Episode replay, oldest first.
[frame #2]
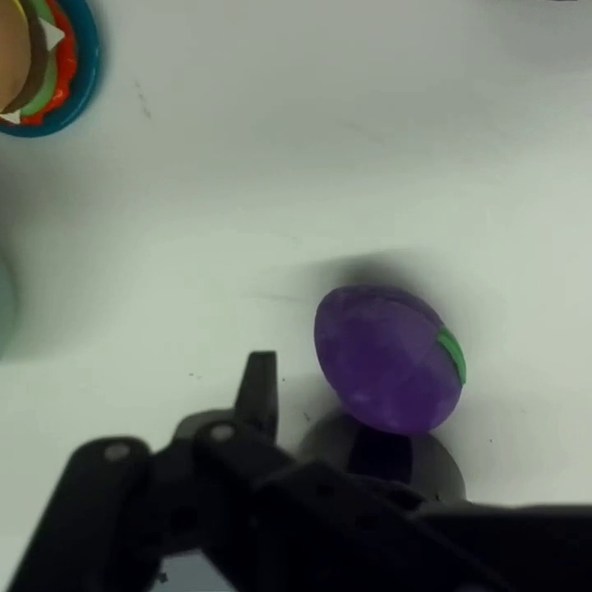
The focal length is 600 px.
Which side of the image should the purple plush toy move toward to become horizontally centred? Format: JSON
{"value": "left"}

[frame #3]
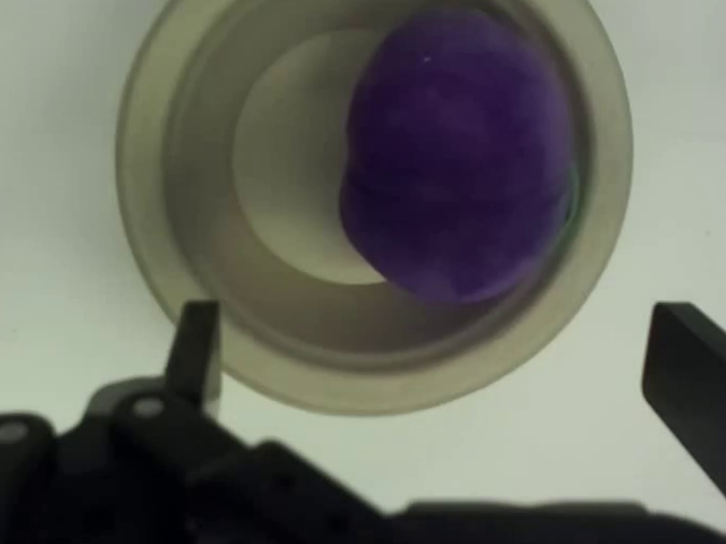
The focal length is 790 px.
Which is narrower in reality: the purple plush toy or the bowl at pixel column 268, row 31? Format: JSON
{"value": "purple plush toy"}

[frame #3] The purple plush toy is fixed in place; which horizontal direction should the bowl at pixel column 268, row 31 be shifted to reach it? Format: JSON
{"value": "right"}

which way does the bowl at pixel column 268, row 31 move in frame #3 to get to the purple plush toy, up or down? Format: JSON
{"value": "down"}

